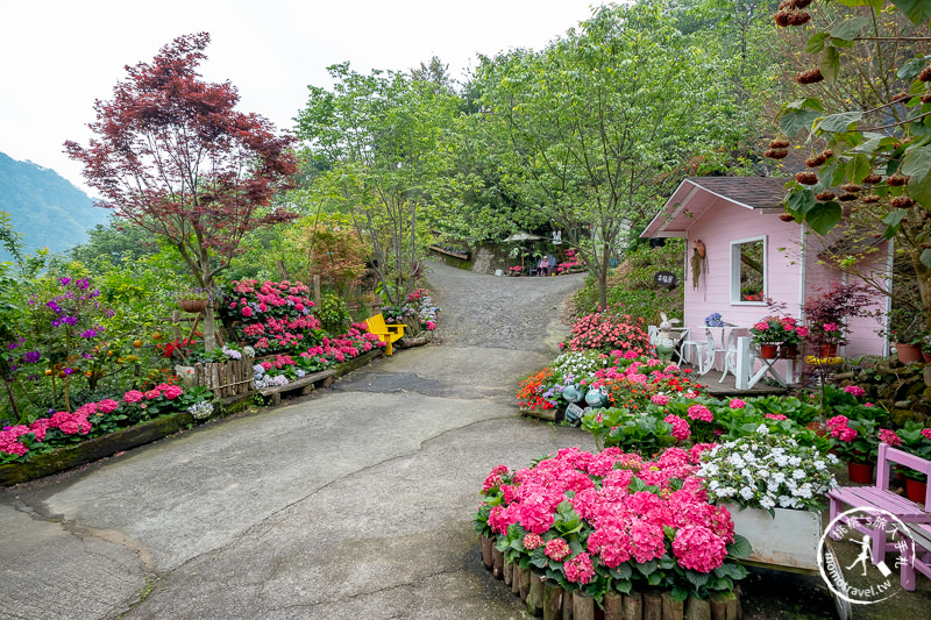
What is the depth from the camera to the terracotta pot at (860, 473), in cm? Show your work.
Opposite edges: (848, 473), (873, 473)
Physical size across the view: about 19.5 cm
Apparent size = 873 - 848 = 25 px
Focal length: about 470 px
Depth = focal length * physical size / apparent size = 470 * 19.5 / 25 = 366.6 cm
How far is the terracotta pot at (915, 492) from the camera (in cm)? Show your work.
Opposite edges: (905, 478), (925, 502)
Physical size across the view: about 21.0 cm
Apparent size = sqrt((925 - 905)^2 + (502 - 478)^2) = 31 px
Depth = focal length * physical size / apparent size = 470 * 21.0 / 31 = 318.4 cm
